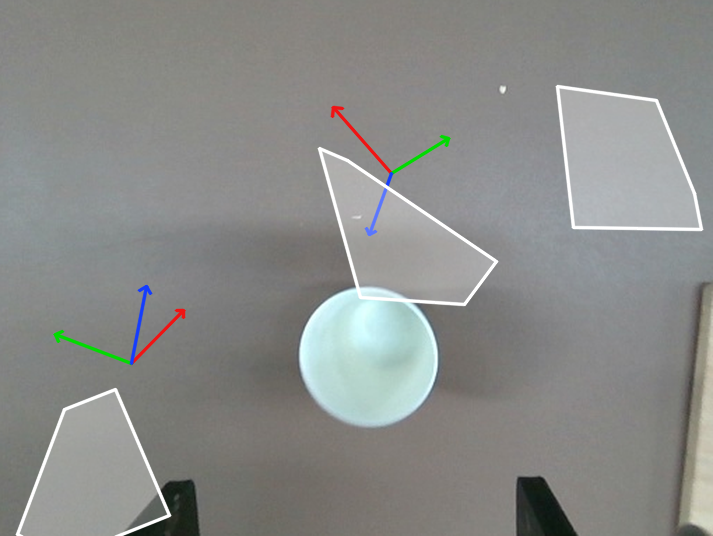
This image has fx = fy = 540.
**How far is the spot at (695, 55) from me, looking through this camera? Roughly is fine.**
326 millimetres.

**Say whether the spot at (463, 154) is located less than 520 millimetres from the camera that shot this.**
Yes.

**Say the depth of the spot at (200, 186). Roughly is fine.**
393 millimetres.

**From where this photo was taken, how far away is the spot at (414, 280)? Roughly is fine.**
367 millimetres.

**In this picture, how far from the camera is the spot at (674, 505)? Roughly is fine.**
340 millimetres.

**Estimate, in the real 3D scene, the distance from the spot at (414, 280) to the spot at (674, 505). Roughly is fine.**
231 millimetres.

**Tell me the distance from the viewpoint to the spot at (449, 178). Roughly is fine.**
359 millimetres.

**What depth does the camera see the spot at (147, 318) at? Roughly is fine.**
406 millimetres.

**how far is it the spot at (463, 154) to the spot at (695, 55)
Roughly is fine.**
155 millimetres.

